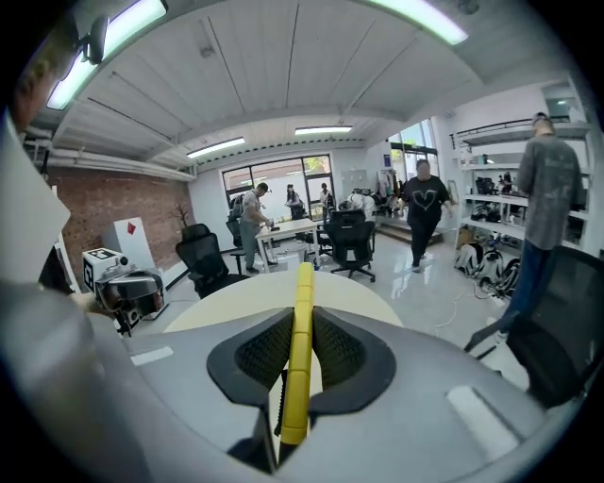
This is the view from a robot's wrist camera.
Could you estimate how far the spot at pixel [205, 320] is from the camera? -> I'd estimate 0.55 m.
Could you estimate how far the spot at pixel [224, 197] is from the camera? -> I'd estimate 4.10 m.
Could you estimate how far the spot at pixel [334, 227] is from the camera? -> I'd estimate 1.39 m.
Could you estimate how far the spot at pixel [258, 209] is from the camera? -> I'd estimate 2.33 m.
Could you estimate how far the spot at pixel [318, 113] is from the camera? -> I'd estimate 2.07 m.
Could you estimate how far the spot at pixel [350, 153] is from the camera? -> I'd estimate 4.16 m.
